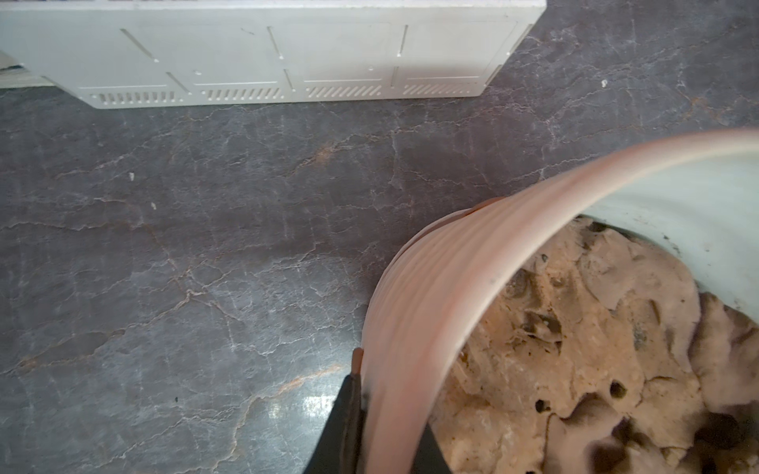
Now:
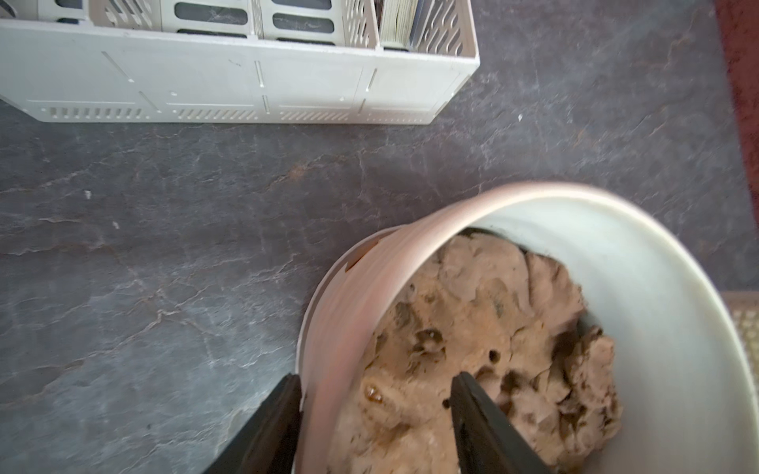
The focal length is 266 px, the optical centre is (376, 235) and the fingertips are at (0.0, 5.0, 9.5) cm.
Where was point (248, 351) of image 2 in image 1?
[267, 339]
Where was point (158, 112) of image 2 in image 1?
[189, 94]
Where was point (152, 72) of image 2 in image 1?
[172, 49]
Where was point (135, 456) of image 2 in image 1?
[164, 424]
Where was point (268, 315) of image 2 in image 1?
[288, 305]
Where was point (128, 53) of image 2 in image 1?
[144, 28]
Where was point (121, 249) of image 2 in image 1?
[157, 229]
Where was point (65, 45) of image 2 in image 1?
[87, 24]
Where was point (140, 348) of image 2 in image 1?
[171, 325]
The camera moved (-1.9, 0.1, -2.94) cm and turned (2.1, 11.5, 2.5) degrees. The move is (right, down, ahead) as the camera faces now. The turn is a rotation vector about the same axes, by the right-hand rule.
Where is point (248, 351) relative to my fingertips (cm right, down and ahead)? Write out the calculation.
Same point in image 1: (267, 339)
Lens distortion: small
With the camera's turn undone = (267, 339) rotated by (-2.1, -11.5, -2.5) degrees = (201, 369)
Parallax in x = 201 - 248 = -47 px
Pixels from centre = 201 - 376 = -175 px
Depth = (focal length * move right - pixels from centre * move ahead) / parallax = (266 * (-1.9) - (-175) * (-2.94)) / (-47) = (-505.4 - 514.5) / (-47) = -1019.9 / (-47) = 21.7 cm
Right of the camera ~ -10.5 cm
Down from the camera ~ 8.9 cm
From the fingertips = (right, down, depth) - fingertips = (-10.5, 8.9, 21.7) - (0.0, 5.0, 9.5) = (-10.5, 3.9, 12.2) cm
Would the fingertips close on that exact spot? no
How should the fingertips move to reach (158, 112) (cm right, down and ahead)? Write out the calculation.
Same point in image 1: (189, 94)
Lens distortion: small
With the camera's turn undone = (189, 94) rotated by (-2.1, -11.5, -2.5) degrees = (93, 92)
Parallax in x = 93 - 158 = -65 px
Pixels from centre = 93 - 376 = -283 px
Depth = (focal length * move right - pixels from centre * move ahead) / parallax = (266 * (-1.9) - (-283) * (-2.94)) / (-65) = (-505.4 - 832.02) / (-65) = -1337.42 / (-65) = 20.6 cm
Right of the camera ~ -17.0 cm
Down from the camera ~ -9.0 cm
From the fingertips = (right, down, depth) - fingertips = (-17.0, -9.0, 20.6) - (0.0, 5.0, 9.5) = (-17.0, -14.0, 11.1) cm
Would the fingertips close on that exact spot? no
